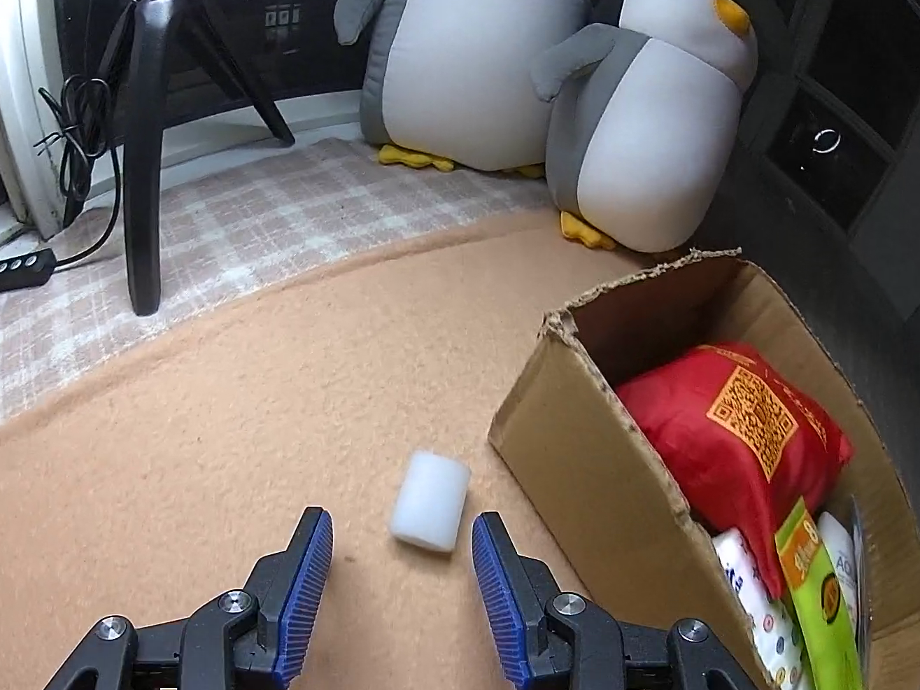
Is the cardboard box located at column 595, row 480 nearer the camera than the white foam roll located at column 432, row 493, or is it the reverse?
1) the white foam roll 2) the cardboard box
2) the cardboard box
Hey, how wide's the white foam roll located at column 432, row 493?
2.1 cm
what is distance of the red bag located at column 743, row 442 to the camera
1) 11.5 cm 2) 7.5 cm
1) 11.5 cm
